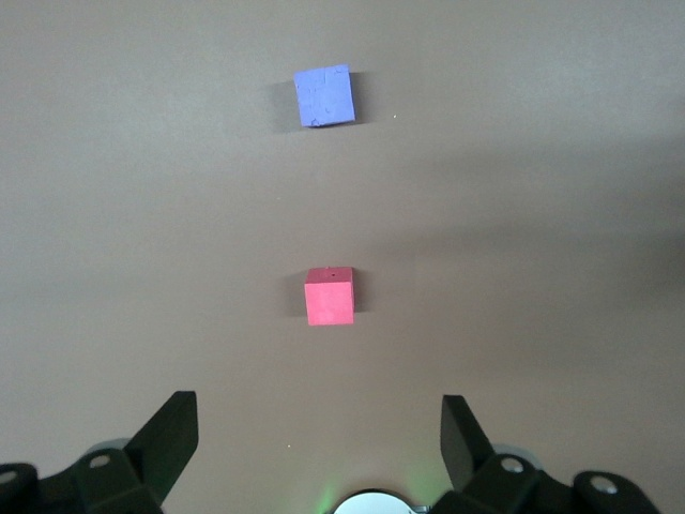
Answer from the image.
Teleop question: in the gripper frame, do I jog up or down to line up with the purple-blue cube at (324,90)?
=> up
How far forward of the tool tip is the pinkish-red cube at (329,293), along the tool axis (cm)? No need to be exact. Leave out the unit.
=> 37
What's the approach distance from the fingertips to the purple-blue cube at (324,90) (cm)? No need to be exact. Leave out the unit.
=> 32
